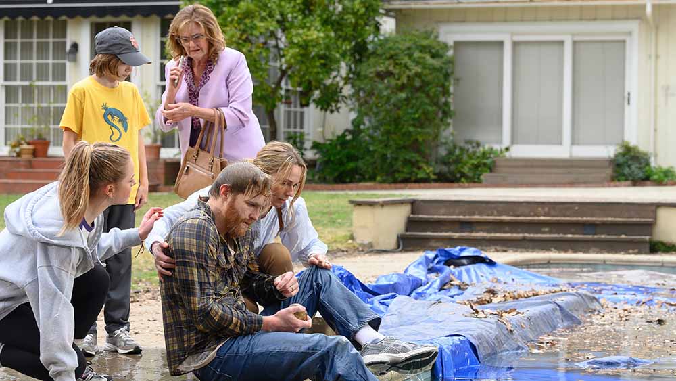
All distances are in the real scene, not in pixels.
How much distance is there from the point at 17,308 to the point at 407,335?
83.5 inches

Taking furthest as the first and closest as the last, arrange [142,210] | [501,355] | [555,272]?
[142,210] → [555,272] → [501,355]

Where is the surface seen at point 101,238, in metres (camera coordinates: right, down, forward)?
(-0.97, 0.20, 3.91)

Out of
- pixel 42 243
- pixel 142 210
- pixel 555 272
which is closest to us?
pixel 42 243

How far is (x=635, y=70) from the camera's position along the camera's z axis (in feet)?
53.9

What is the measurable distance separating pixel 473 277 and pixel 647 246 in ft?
10.3

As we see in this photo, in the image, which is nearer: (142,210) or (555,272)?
(555,272)

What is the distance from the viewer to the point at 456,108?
1728 cm

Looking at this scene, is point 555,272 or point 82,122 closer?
point 82,122

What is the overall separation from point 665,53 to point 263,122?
284 inches

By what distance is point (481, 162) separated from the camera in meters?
16.3

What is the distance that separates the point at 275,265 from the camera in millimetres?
4266

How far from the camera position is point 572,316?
6215 millimetres

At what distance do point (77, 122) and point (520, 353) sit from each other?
2.67 meters

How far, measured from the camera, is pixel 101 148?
11.8 feet

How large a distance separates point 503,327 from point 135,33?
519 inches

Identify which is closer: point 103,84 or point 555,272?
point 103,84

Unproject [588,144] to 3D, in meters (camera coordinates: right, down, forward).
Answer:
(4.40, -0.81, 16.80)

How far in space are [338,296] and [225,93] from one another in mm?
1444

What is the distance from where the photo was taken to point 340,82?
1714 centimetres

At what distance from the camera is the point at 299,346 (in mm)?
3555

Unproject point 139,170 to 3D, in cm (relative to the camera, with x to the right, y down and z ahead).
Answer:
(-106, -10, 510)

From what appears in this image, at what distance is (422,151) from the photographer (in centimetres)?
1631
